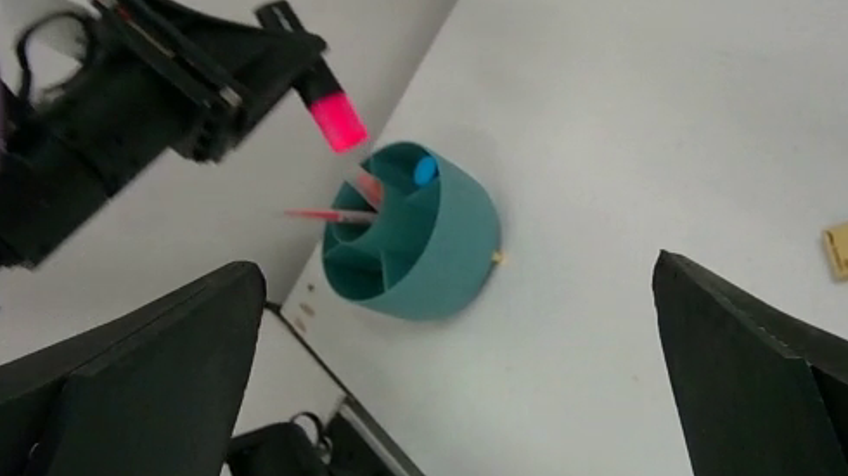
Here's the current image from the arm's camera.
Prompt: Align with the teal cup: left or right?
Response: Left.

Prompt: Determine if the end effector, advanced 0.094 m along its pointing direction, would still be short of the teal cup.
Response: Yes.

